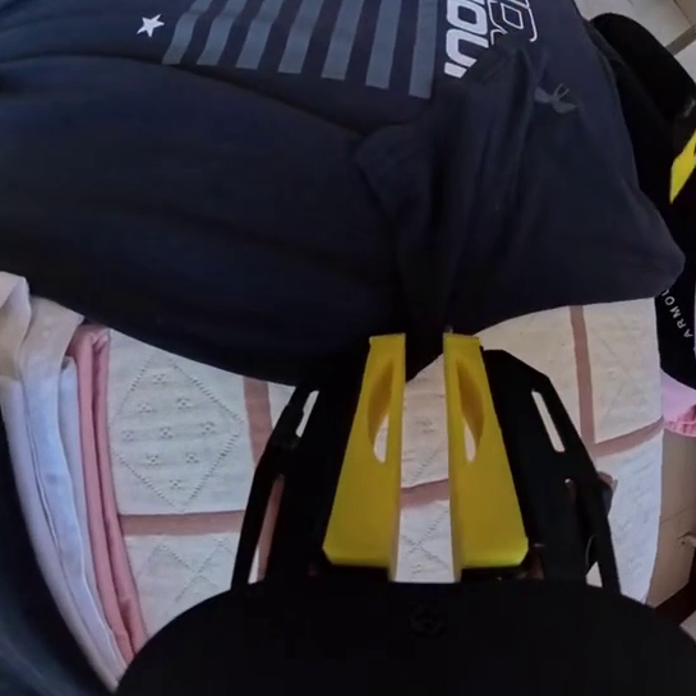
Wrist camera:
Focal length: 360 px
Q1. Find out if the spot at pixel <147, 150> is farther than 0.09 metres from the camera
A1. yes

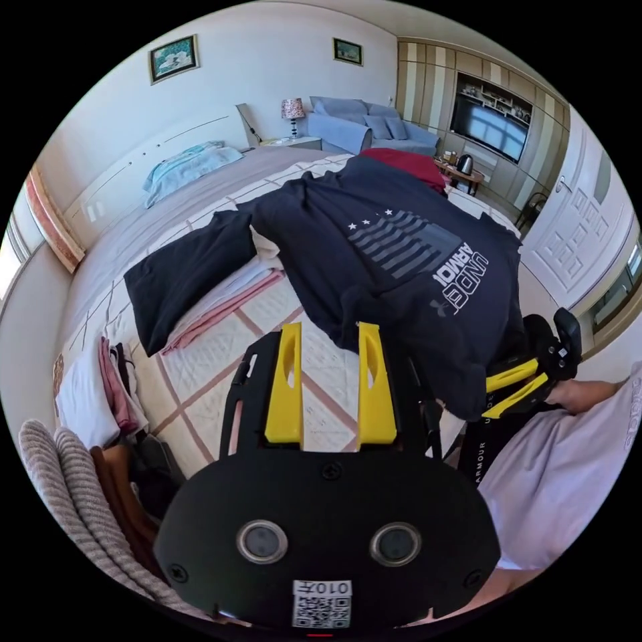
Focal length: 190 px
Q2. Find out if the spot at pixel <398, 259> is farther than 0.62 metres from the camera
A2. no

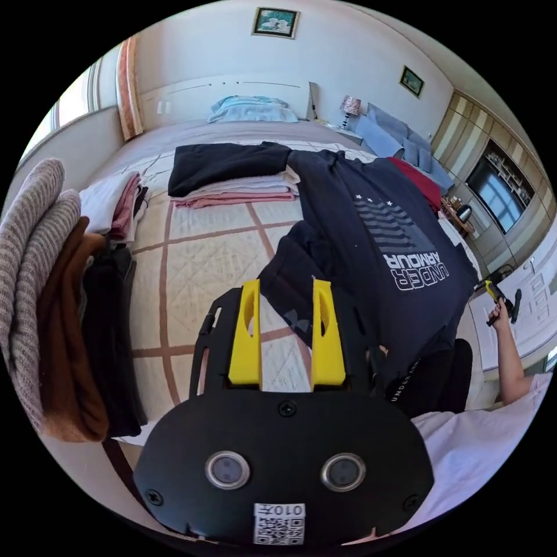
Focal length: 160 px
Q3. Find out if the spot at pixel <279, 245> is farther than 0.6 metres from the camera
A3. no

